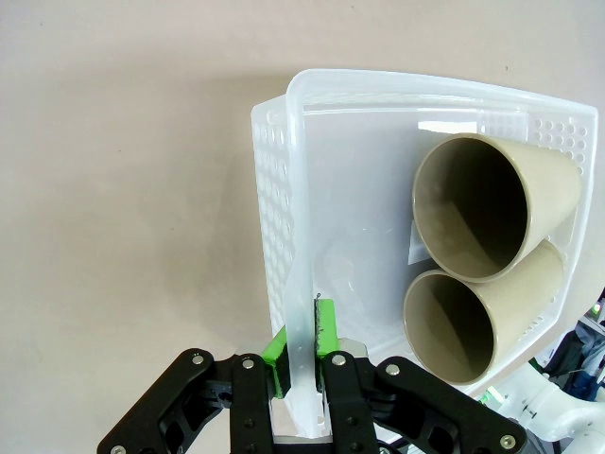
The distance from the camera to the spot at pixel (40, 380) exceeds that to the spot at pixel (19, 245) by 27 millimeters.
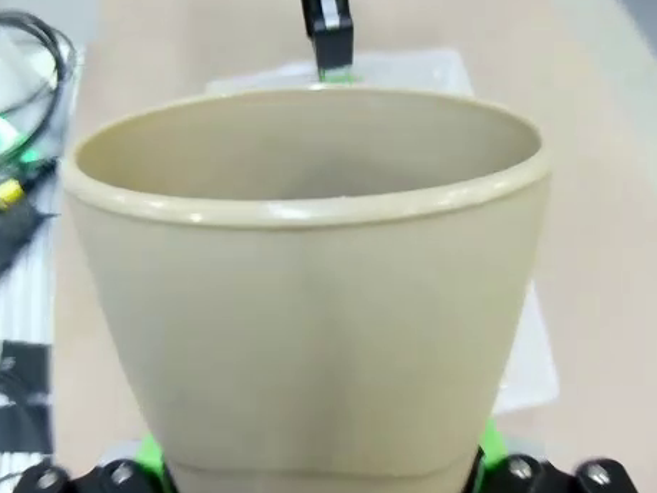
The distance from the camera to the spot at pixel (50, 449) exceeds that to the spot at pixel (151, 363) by 427 millimeters.
